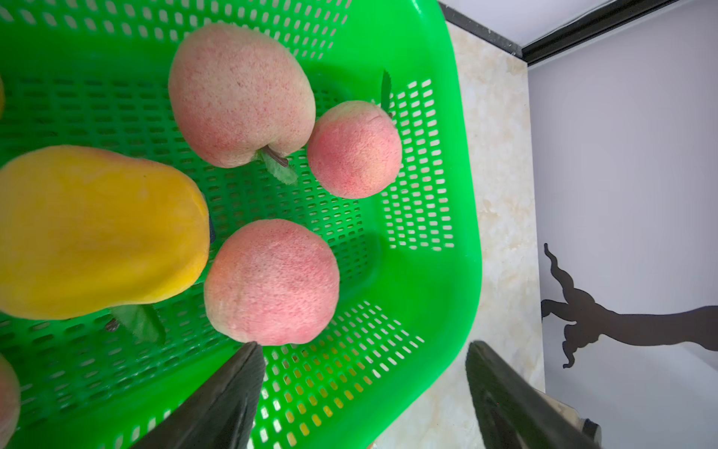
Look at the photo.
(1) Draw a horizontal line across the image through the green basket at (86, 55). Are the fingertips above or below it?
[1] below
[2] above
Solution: [1] below
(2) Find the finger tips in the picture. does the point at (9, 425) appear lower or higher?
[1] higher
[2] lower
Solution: [2] lower
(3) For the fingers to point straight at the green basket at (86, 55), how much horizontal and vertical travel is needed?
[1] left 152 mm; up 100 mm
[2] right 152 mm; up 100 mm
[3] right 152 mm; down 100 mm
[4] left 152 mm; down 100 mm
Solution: [1] left 152 mm; up 100 mm
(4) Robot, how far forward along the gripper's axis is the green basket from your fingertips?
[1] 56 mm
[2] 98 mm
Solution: [2] 98 mm
